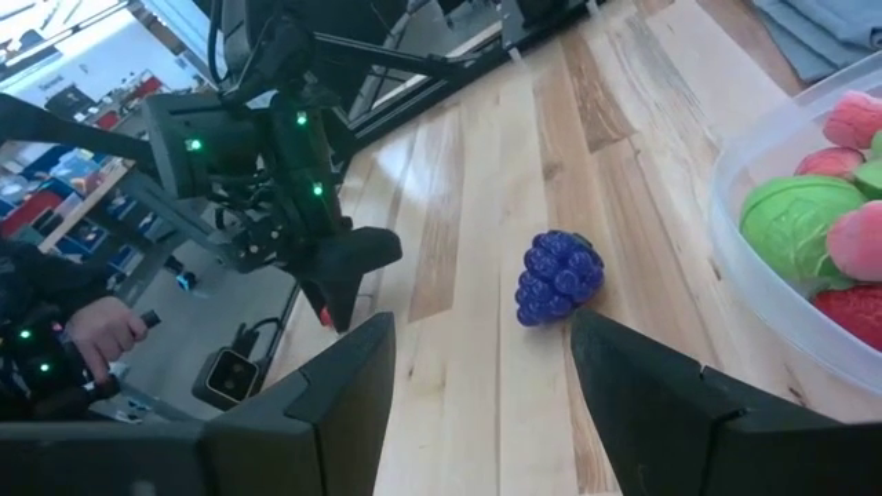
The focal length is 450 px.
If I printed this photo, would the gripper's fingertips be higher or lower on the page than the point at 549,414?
In the photo, the gripper's fingertips appear higher than the point at 549,414.
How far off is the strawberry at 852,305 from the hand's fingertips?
The gap is 15.9cm.
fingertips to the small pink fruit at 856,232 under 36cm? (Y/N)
Y
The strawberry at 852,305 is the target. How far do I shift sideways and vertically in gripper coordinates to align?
Move the gripper 14.7cm right and 2.4cm down.
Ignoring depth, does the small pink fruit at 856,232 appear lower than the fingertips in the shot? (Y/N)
N.
